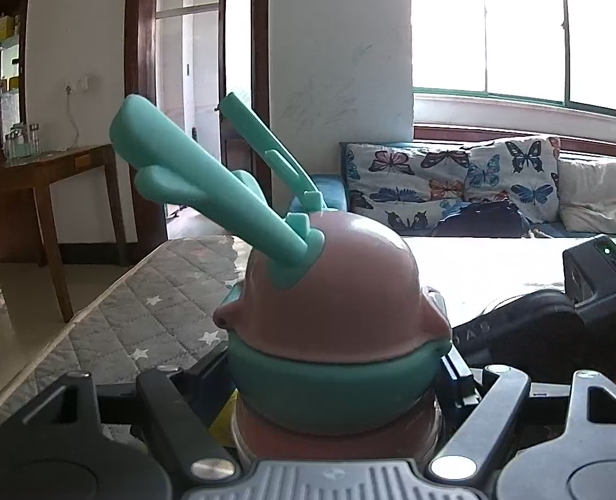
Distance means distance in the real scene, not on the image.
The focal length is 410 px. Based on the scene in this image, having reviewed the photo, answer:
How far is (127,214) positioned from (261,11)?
1523mm

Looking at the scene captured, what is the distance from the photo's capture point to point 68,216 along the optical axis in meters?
2.50

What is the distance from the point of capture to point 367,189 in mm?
2137

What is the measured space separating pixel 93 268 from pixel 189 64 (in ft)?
8.48

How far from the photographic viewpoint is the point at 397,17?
2.05 m

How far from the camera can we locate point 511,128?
104.38 inches

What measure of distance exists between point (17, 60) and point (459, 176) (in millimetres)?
3104

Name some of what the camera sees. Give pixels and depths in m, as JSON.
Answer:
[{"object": "dark wooden side table", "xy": [33, 181], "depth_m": 1.609}]

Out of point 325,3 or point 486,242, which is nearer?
point 486,242

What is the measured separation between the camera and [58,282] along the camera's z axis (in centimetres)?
177.2

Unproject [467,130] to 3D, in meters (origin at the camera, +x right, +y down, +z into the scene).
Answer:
(1.016, -0.774, 2.429)

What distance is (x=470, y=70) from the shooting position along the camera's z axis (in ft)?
8.89

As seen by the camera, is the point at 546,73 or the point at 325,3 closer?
the point at 325,3

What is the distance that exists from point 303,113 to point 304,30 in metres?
0.50

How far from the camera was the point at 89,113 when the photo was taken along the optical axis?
7.460 feet

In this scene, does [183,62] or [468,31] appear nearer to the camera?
[468,31]

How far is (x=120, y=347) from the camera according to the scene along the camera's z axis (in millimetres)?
434

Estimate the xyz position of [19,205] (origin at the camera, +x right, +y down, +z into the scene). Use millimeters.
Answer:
(-2131, -326, 2470)
